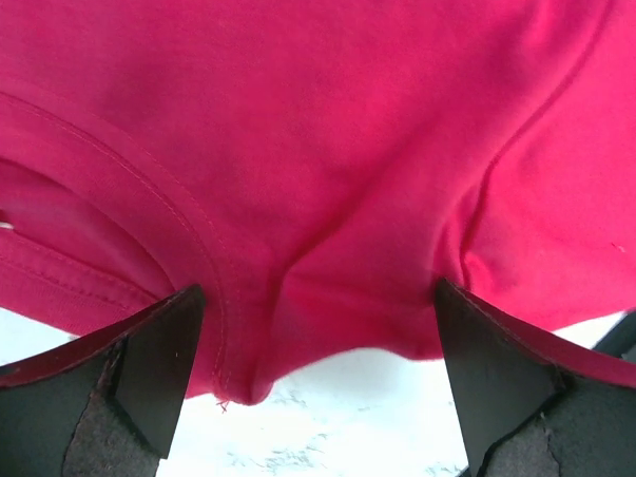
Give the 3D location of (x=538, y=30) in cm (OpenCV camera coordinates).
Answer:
(6.1, -5.7, 11.2)

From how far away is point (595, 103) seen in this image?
0.404ft

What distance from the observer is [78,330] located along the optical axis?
150mm

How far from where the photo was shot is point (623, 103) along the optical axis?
0.124 m

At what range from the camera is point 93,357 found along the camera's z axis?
8.2 centimetres

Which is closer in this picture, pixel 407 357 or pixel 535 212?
pixel 535 212

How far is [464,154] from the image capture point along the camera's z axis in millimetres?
123

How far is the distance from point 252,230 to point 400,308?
0.060 m

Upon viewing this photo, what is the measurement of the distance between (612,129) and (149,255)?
156 mm

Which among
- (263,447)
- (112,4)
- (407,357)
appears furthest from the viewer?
(263,447)

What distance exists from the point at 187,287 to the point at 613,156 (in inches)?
5.70

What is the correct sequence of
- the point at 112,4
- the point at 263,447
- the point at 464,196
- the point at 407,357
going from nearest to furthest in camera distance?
the point at 112,4 → the point at 464,196 → the point at 407,357 → the point at 263,447

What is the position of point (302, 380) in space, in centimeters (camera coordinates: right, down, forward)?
(-0.7, 5.9, 17.1)

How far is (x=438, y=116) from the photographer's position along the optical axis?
0.405 ft

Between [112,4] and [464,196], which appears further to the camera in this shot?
[464,196]

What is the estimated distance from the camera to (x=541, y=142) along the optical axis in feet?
0.420

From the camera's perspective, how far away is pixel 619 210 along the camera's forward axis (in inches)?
5.45

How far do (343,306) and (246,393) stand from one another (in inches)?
2.08

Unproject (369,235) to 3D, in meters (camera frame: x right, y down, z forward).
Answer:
(0.017, -0.001, 0.135)

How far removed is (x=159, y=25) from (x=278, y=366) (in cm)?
11.9

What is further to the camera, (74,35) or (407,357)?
(407,357)

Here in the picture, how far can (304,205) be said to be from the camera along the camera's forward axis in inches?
5.32

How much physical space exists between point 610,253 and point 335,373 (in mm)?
112
